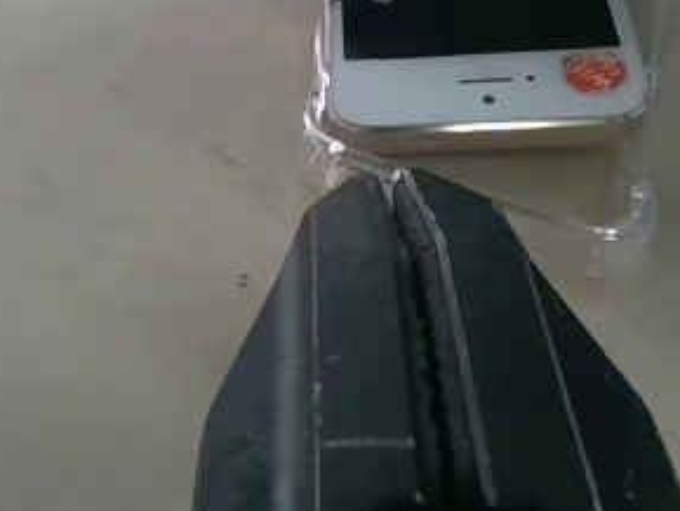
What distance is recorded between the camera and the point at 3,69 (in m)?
0.17

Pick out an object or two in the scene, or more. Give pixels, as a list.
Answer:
- clear plastic phone case (622, 206)
- white smartphone (492, 8)

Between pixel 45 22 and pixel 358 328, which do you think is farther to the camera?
pixel 45 22

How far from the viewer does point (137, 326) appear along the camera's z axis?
0.470ft

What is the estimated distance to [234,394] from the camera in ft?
0.23

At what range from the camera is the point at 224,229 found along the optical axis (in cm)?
15.5

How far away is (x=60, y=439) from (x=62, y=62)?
0.253ft

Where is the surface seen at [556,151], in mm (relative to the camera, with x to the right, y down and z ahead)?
(39, -19, 169)

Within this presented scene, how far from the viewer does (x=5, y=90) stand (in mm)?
170

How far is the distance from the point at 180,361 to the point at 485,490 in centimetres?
8.7

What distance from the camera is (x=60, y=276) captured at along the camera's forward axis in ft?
0.48

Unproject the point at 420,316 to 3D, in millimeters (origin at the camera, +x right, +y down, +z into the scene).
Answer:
(6, 5, 73)

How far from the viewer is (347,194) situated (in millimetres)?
89

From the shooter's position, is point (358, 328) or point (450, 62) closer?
point (358, 328)

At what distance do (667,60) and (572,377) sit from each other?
136 mm

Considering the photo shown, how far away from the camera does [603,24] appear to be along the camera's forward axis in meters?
0.17

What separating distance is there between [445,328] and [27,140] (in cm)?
11.6
